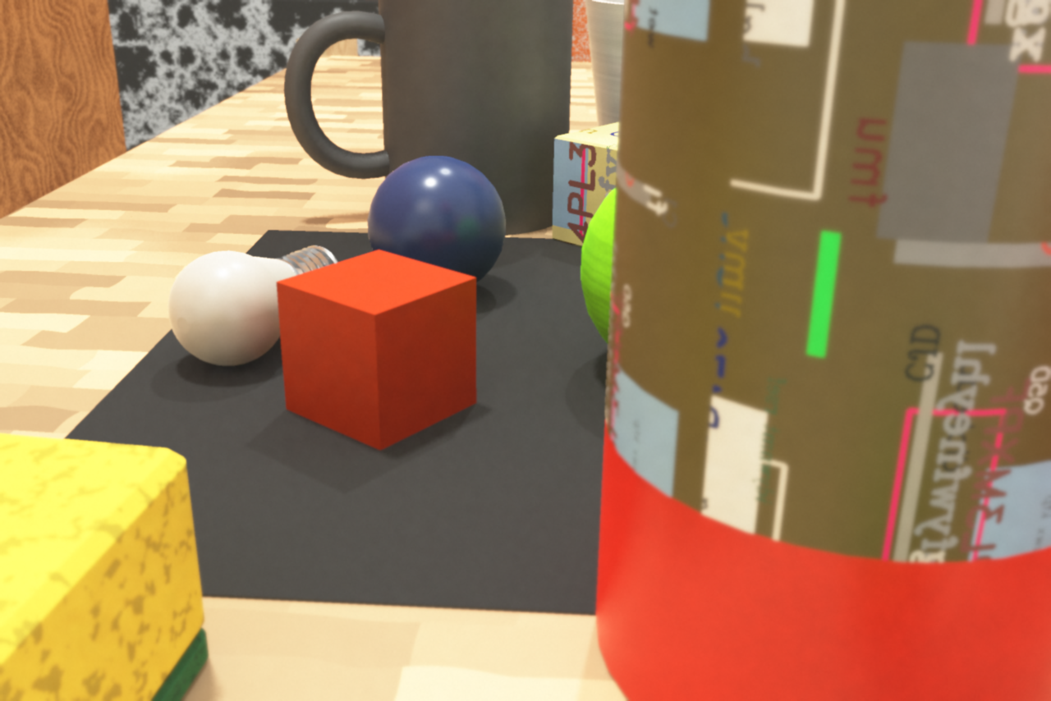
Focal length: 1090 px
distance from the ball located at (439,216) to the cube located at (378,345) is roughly 8.8 centimetres
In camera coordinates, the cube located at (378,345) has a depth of 23.8 centimetres.
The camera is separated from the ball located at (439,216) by 31.7 centimetres.
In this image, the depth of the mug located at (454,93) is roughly 38.5 centimetres.
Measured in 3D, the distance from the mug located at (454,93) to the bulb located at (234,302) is 14.5 centimetres.
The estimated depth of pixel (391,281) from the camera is 25.5 centimetres.
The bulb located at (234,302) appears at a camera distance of 27.3 centimetres.
